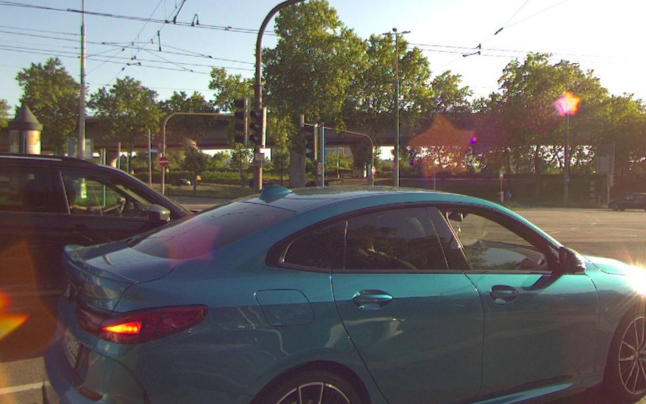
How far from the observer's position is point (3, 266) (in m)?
4.80

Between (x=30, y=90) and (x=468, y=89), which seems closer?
(x=30, y=90)

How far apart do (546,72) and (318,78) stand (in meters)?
33.3

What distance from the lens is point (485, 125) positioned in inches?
2860

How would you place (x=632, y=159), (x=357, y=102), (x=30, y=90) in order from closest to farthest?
(x=357, y=102), (x=632, y=159), (x=30, y=90)

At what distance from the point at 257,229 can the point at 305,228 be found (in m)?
0.23

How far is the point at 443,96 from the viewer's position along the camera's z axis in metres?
74.6

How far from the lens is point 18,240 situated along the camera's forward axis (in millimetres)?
4816

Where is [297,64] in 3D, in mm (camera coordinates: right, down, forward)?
(-2061, -11094, 46487)

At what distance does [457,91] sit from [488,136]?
8.01 meters

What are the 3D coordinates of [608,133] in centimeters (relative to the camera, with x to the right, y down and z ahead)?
(3421, -783, 6484)

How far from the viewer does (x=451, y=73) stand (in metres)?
76.7

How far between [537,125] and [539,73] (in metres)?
6.00

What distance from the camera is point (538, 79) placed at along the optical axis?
64.1 metres

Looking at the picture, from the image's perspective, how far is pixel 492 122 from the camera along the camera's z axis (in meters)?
71.9

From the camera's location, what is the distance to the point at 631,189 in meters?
73.1

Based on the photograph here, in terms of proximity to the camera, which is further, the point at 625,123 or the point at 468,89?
the point at 468,89

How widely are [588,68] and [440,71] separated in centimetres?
2139

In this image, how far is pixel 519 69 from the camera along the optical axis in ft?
226

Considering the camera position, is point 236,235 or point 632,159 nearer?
point 236,235

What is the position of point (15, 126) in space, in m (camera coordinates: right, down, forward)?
(-16.70, -3.93, 30.89)

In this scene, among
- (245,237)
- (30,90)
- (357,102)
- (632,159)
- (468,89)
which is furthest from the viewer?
(468,89)

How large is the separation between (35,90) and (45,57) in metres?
4.72
